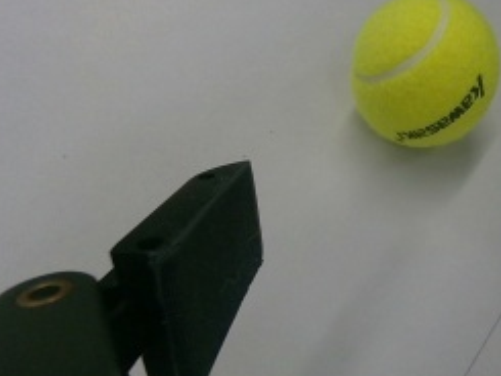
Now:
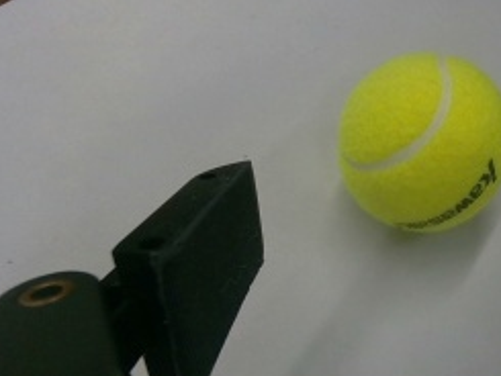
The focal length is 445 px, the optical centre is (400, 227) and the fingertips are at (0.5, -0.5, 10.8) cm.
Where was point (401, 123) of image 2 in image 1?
[406, 38]
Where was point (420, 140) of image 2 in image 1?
[422, 52]
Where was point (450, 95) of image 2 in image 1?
[447, 17]
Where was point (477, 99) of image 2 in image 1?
[469, 22]
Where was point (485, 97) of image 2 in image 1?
[476, 22]
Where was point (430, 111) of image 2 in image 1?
[430, 28]
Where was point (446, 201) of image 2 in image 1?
[442, 106]
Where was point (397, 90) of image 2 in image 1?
[404, 13]
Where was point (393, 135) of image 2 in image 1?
[399, 48]
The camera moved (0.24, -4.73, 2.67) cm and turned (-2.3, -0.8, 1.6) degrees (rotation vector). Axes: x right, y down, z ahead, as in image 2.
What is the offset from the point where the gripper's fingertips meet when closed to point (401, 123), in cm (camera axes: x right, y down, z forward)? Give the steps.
Same point in image 1: (406, 38)
Lens distortion: small
Without the rotation = (406, 38) rotated by (2.3, 0.8, -1.6) degrees = (407, 16)
Shift in y = 16 - 123 = -107 px
Pixels from centre = 16 - 227 = -211 px
Depth = (focal length * move down - pixels from centre * move ahead) / shift = (445 * (-4.73) - (-211) * 2.67) / (-107) = (-2104.85 - (-563.37)) / (-107) = -1541.48 / (-107) = 14.4 cm
Right of the camera = (x - centre x) * depth / focal length = (401 - 400) * 14.4 / 445 = 0.0 cm
Down from the camera = (y - centre y) * depth / focal length = (123 - 227) * 14.4 / 445 = -3.4 cm
From the fingertips = (right, down, depth) - fingertips = (0.0, -3.4, 14.4) - (0.5, -0.5, 10.8) = (-0.5, -2.9, 3.6) cm
If I closed now, would that point be between the fingertips? no
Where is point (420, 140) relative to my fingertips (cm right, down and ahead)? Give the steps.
Same point in image 1: (422, 52)
Lens distortion: small
Without the rotation = (422, 52) rotated by (2.3, 0.8, -1.6) degrees = (423, 30)
Shift in y = 30 - 140 = -110 px
Pixels from centre = 30 - 227 = -197 px
Depth = (focal length * move down - pixels from centre * move ahead) / shift = (445 * (-4.73) - (-197) * 2.67) / (-110) = (-2104.85 - (-525.99)) / (-110) = -1578.86 / (-110) = 14.4 cm
Right of the camera = (x - centre x) * depth / focal length = (420 - 400) * 14.4 / 445 = 0.6 cm
Down from the camera = (y - centre y) * depth / focal length = (140 - 227) * 14.4 / 445 = -2.8 cm
From the fingertips = (right, down, depth) - fingertips = (0.6, -2.8, 14.4) - (0.5, -0.5, 10.8) = (0.1, -2.3, 3.6) cm
If I closed now, would that point be between the fingertips? no
